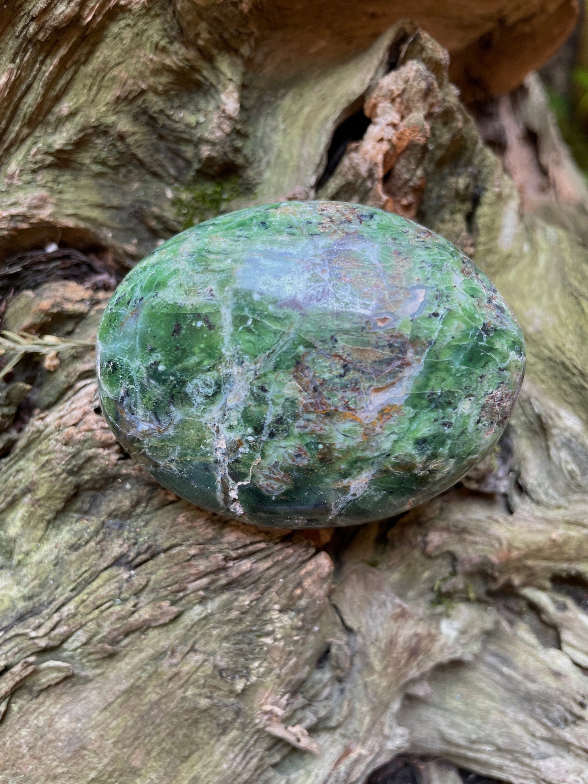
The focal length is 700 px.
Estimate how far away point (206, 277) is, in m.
0.123
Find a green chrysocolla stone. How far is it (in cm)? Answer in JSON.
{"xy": [308, 365], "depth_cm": 11.8}
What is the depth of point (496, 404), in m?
0.126
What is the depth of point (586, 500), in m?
0.152
